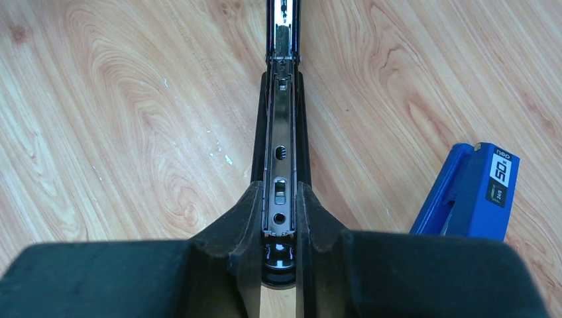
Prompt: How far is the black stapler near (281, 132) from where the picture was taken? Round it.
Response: 0.15 m

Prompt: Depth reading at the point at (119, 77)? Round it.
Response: 0.23 m

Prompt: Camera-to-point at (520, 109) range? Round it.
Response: 0.22 m

